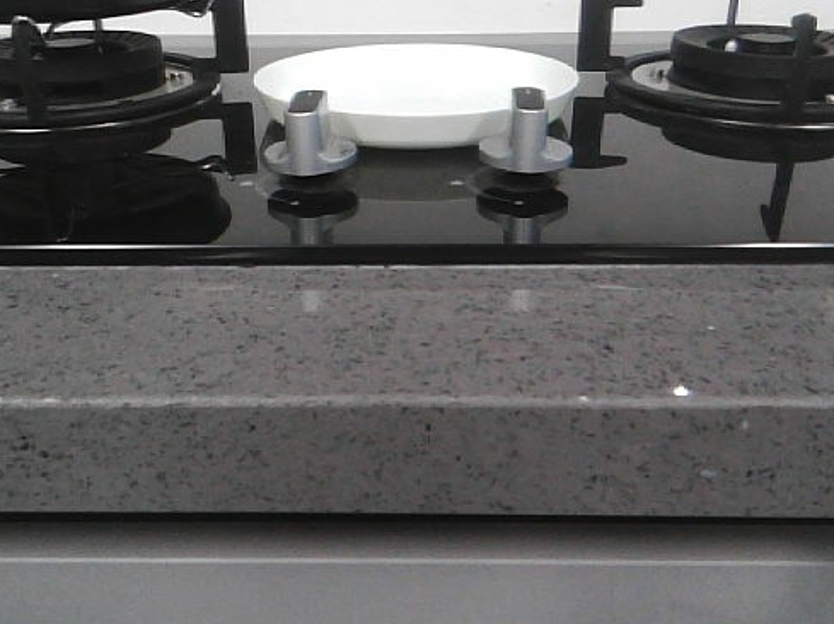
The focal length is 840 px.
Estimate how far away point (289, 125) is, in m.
0.347
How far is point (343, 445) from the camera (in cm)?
23.9
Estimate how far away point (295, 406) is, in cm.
23.4
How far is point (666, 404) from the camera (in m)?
0.233
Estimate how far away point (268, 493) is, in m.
0.245
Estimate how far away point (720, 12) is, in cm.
77.3
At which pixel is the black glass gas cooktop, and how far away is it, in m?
(311, 200), 0.360 m
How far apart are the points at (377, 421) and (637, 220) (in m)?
0.663
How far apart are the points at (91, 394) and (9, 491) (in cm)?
4.2
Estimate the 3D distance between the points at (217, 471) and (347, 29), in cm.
61.0
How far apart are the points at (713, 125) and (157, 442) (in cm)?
34.9
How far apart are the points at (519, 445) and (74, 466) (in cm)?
12.8
